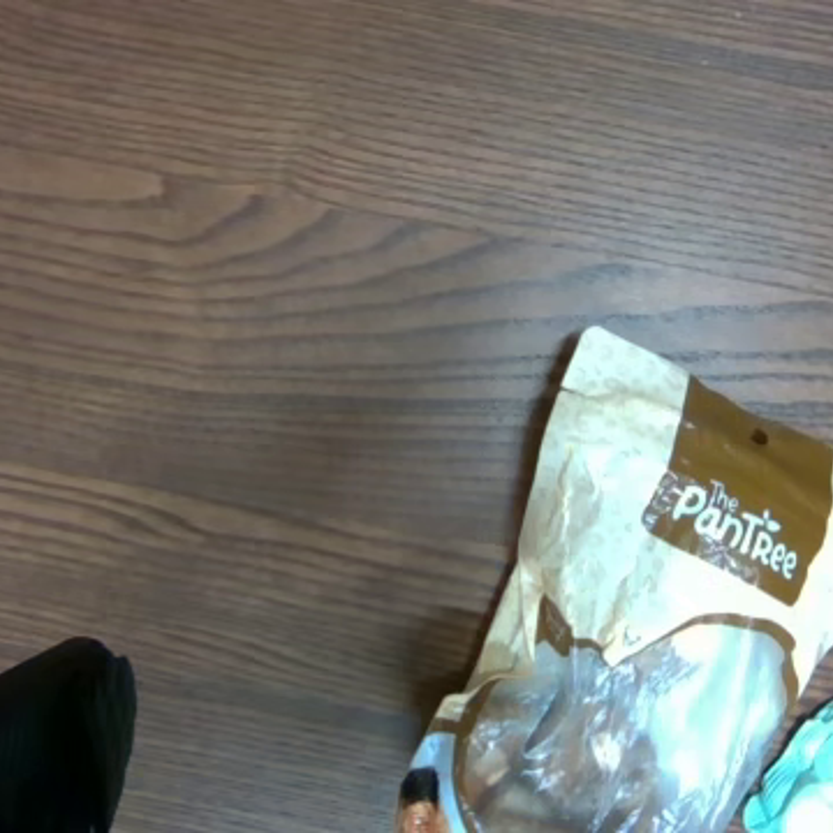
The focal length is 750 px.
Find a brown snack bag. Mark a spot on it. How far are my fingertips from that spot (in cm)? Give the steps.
Where the fingertips would meet: at (472, 684), depth ≈ 9.5 cm
Brown snack bag: at (716, 540), depth ≈ 25.9 cm
Forward = object depth - fingertip depth = 25.9 - 9.5 = 16.4 cm
Right of the fingertips ≈ 8.3 cm
Down from the fingertips ≈ 0.8 cm
Distance = √(forward² + right² + down²) = √(16.4² + 8.3² + 0.8²) = 18.4 cm
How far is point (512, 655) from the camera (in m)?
0.278
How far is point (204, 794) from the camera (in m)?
0.297
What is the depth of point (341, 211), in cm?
29.5
